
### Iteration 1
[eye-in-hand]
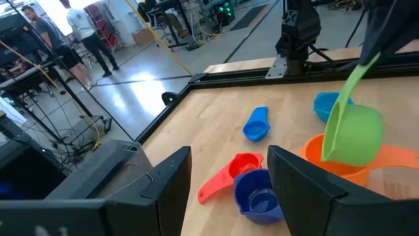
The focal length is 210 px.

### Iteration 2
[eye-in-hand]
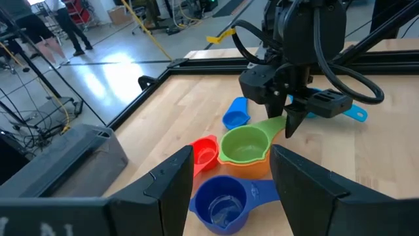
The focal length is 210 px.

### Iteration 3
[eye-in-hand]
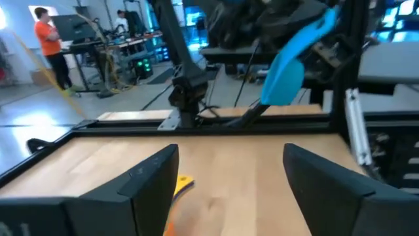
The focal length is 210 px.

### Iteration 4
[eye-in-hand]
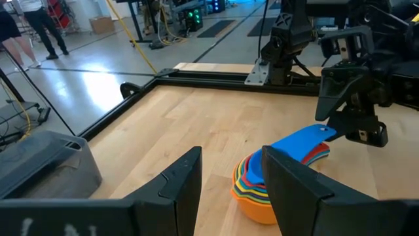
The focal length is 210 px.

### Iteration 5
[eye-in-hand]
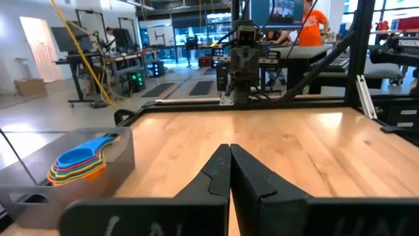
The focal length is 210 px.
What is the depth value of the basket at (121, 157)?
0.39 m

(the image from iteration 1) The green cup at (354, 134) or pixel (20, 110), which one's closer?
the green cup at (354, 134)

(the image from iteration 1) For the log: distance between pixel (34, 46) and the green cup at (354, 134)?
3.02 m

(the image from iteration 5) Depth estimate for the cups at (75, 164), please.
0.33 m

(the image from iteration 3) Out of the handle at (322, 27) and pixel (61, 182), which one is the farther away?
pixel (61, 182)

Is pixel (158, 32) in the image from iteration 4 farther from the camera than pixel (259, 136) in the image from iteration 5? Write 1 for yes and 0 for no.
1

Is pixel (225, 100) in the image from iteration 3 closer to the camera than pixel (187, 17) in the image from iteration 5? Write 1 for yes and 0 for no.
1

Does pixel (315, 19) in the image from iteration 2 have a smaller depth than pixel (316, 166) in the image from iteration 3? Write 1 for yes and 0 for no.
0

